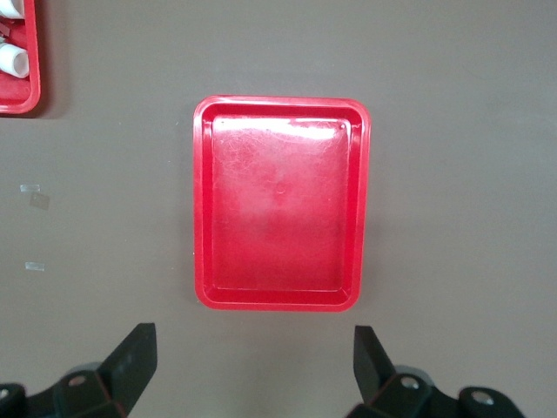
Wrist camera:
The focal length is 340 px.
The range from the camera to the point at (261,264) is 559mm.
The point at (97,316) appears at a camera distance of 572mm.
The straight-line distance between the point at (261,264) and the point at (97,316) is 298mm.
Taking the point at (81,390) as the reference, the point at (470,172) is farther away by 441mm.
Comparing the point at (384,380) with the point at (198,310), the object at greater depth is the point at (198,310).
